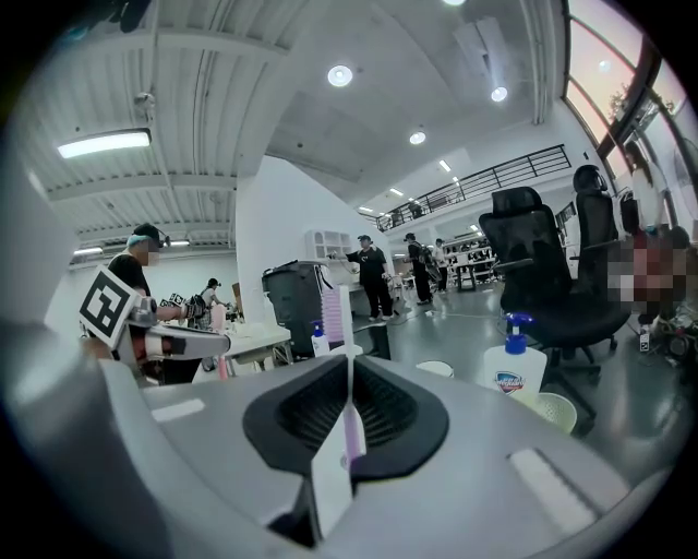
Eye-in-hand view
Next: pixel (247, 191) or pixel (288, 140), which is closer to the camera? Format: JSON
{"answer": "pixel (247, 191)"}
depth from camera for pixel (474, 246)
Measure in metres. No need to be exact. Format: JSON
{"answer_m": 4.5}
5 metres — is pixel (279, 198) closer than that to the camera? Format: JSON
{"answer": true}
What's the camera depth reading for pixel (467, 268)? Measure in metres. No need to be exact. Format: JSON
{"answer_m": 4.2}
